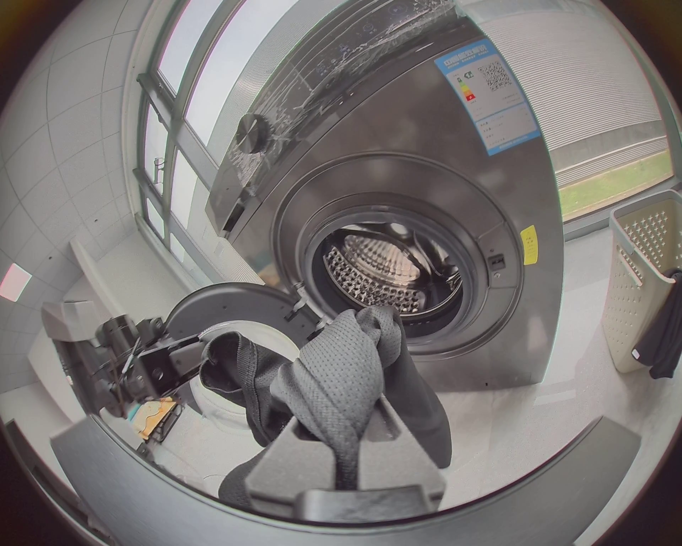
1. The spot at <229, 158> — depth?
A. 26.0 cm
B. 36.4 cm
A
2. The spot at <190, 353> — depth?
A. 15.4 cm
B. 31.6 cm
A
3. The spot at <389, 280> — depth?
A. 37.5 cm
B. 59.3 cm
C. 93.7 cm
B
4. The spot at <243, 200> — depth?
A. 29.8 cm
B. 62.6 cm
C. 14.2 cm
A
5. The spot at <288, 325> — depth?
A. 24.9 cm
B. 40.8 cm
B
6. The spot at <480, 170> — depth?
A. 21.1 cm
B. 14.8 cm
B
